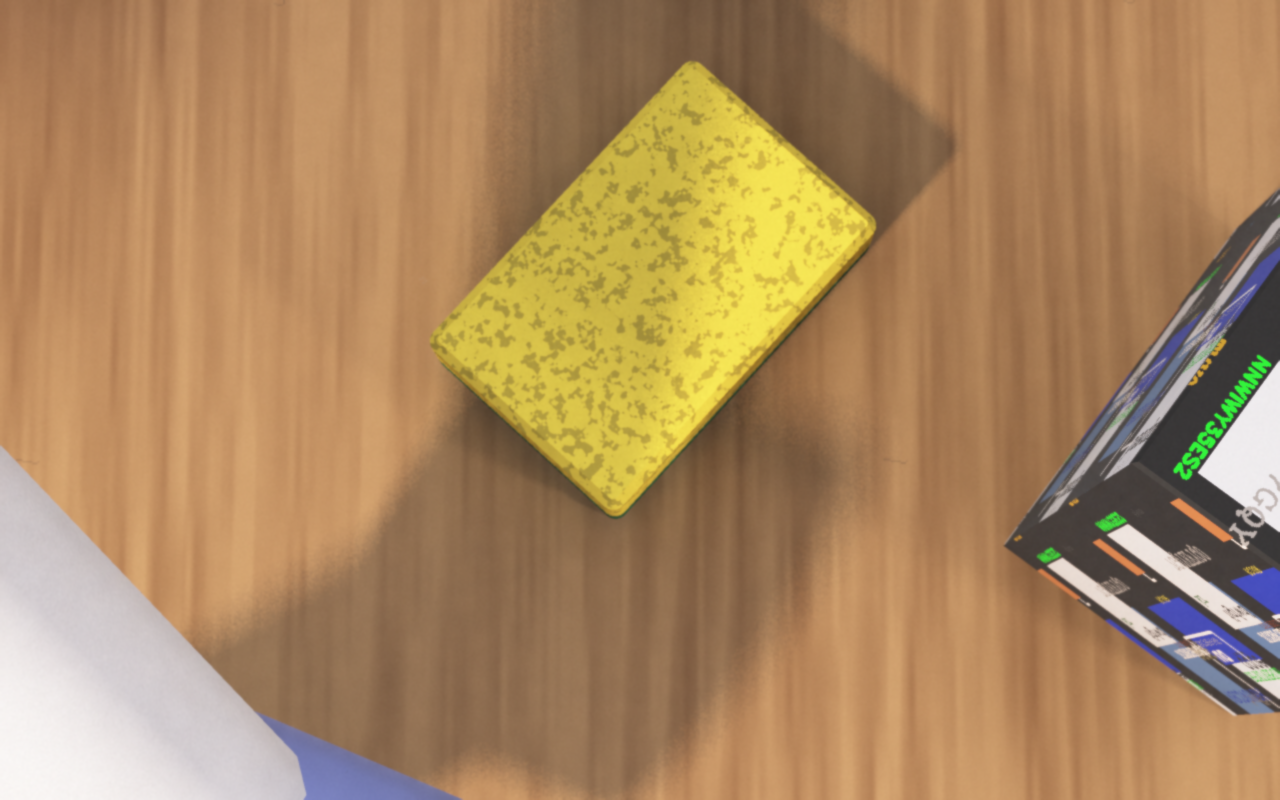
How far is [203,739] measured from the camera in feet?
1.519

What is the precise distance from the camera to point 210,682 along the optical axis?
18.56 inches

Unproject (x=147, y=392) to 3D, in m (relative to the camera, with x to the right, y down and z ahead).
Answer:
(-0.112, -0.002, 0.605)

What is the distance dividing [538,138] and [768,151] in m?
0.059

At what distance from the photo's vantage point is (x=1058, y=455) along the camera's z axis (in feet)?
1.970

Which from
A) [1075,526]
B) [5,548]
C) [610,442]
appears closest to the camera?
[5,548]

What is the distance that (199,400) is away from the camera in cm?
60.5

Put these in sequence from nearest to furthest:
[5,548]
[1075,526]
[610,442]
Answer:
[5,548] → [1075,526] → [610,442]

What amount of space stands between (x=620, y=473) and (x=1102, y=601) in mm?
108

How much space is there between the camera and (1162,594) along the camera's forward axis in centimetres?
51.6

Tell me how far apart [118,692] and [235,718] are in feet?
0.116

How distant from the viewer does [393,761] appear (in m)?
0.593

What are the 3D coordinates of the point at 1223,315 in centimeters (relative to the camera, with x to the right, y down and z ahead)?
(10.2, -1.5, 46.2)

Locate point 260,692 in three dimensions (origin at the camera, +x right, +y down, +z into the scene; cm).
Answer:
(-8.5, 6.6, 59.6)

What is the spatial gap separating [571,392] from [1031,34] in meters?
0.139

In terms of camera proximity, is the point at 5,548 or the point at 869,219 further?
the point at 869,219

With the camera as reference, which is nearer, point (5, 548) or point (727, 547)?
point (5, 548)

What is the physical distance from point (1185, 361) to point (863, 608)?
0.476 feet

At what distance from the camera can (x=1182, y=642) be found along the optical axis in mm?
550

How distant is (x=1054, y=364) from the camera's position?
60.3 cm

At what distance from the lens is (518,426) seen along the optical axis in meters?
0.579

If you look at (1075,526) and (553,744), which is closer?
(1075,526)

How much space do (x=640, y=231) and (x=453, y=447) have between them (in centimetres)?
6.7
